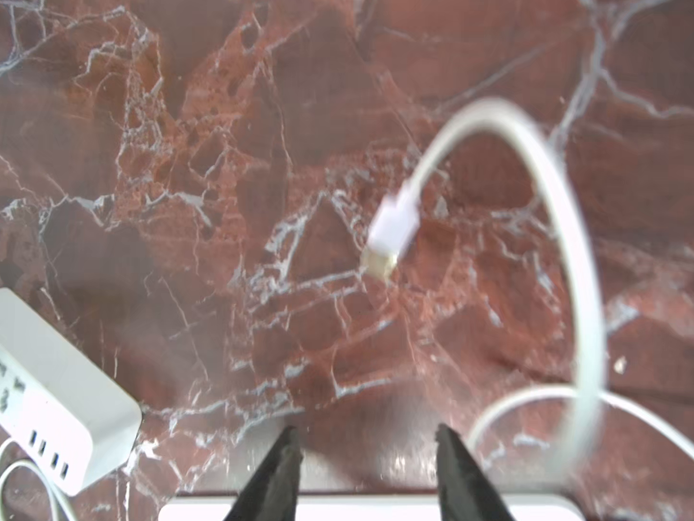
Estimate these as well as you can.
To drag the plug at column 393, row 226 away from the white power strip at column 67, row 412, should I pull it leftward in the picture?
No.
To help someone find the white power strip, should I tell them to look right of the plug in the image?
No.
